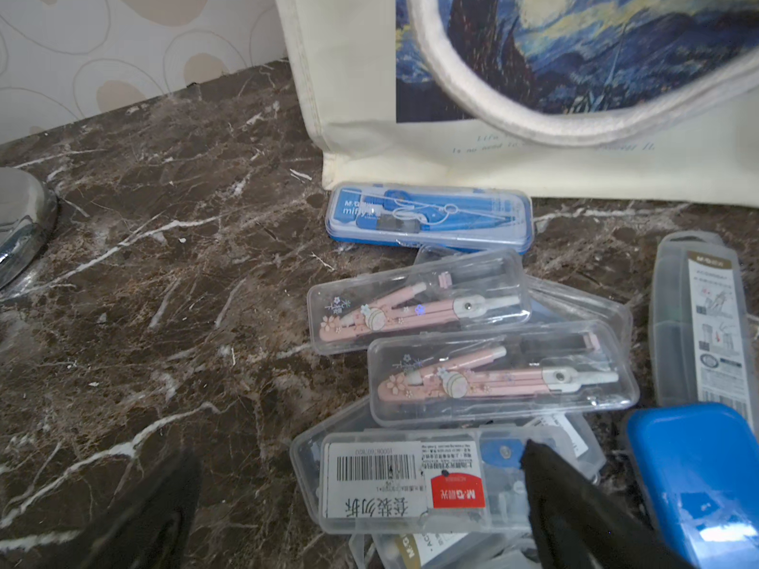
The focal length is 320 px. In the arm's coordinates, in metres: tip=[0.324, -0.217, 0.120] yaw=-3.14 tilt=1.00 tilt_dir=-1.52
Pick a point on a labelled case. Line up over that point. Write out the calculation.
Labelled case: pixel (377, 482)
Going straight down, the gripper lands at: (372, 470)
Error right in the picture ≈ 0.002 m
Error up in the picture ≈ -0.004 m
Picture right, in the arm's axes = (cos(yaw), sin(yaw)) = (cos(-3.14), sin(-3.14)) = (-1.000, -0.002)
Picture up, in the arm's axes = (-sin(yaw), cos(yaw)) = (0.002, -1.000)
Move = error right × picture right + error up × picture up = 0.002 × (-1.000, -0.002) + (-0.004) × (0.002, -1.000) = (-0.002, 0.004) m
New position = tip + move = (0.324, -0.217) + (-0.002, 0.004) = (0.322, -0.213) m
Distance to move = √((-0.002)² + 0.004²) = 0.004 m
Already lined up (within 0.02 m)? 0.004 < 0.02, so yes
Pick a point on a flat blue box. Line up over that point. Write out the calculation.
Flat blue box: pixel (710, 491)
Going straight down, the gripper lands at: (372, 470)
Error right in the picture ≈ 0.154 m
Error up in the picture ≈ -0.008 m
Picture right, in the arm's axes = (cos(yaw), sin(yaw)) = (cos(-3.14), sin(-3.14)) = (-1.000, -0.002)
Picture up, in the arm's axes = (-sin(yaw), cos(yaw)) = (0.002, -1.000)
Move = error right × picture right + error up × picture up = 0.154 × (-1.000, -0.002) + (-0.008) × (0.002, -1.000) = (-0.154, 0.008) m
New position = tip + move = (0.324, -0.217) + (-0.154, 0.008) = (0.170, -0.209) m
Distance to move = √((-0.154)² + 0.008²) = 0.154 m
Already lined up (within 0.02 m)? 0.154 ≥ 0.02, so no
